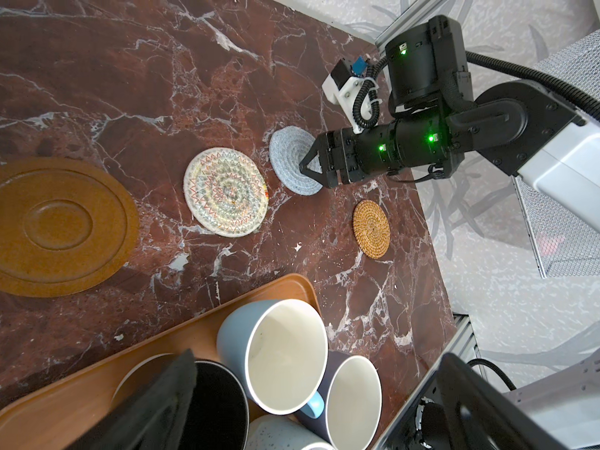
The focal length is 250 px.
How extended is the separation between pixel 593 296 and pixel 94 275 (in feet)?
2.625

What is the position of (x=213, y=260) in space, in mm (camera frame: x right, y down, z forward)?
(-98, 38, 300)

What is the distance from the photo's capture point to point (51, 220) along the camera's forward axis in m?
0.223

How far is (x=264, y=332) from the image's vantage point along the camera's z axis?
0.302 meters

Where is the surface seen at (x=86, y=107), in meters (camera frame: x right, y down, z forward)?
(-0.205, -0.106, 0.258)

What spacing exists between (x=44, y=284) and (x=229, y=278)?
151 mm

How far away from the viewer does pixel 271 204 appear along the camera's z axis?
1.182 feet

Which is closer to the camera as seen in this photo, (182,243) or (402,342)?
(182,243)

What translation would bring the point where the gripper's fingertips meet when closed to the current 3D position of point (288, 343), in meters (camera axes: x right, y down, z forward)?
(-0.016, 0.067, 0.177)

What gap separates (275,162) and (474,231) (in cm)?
53.6

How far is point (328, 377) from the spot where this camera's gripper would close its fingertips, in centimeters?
19.6

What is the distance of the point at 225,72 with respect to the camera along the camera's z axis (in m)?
0.357

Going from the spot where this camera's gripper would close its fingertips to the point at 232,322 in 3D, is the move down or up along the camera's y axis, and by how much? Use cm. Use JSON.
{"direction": "down", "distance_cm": 3.9}

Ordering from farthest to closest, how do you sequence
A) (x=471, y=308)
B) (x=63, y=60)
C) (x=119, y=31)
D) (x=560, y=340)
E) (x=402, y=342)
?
1. (x=471, y=308)
2. (x=560, y=340)
3. (x=402, y=342)
4. (x=119, y=31)
5. (x=63, y=60)

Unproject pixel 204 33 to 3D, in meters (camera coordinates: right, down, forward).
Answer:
(-0.127, -0.241, 0.348)

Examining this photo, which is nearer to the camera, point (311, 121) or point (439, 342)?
point (311, 121)

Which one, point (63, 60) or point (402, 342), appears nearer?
point (63, 60)

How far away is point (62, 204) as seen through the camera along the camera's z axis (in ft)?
0.751

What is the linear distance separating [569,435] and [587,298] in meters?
0.354

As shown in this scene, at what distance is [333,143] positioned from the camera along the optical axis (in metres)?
0.321

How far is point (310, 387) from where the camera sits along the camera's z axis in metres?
0.224

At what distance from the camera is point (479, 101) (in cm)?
21.2

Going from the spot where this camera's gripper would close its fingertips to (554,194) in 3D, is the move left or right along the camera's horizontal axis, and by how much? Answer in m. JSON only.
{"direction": "right", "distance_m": 0.211}

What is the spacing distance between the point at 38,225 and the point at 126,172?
3.08 inches

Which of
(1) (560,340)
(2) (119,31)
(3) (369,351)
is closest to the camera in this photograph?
(2) (119,31)

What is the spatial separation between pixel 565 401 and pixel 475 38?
639 millimetres

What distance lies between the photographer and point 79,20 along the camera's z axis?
268 millimetres
